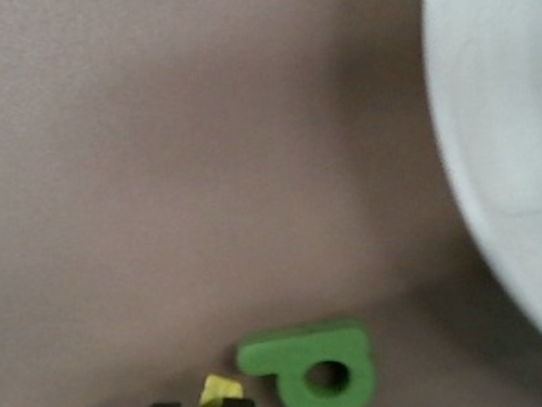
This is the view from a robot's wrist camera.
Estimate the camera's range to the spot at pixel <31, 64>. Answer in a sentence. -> I'd estimate 16.1 centimetres.
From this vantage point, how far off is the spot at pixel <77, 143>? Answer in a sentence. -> The camera is 16.6 centimetres from the spot at pixel <77, 143>.
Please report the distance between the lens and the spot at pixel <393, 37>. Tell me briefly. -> Approximately 16.4 centimetres.
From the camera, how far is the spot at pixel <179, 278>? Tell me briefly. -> Around 17.5 centimetres.
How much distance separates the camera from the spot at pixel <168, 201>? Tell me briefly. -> 17.0 centimetres.
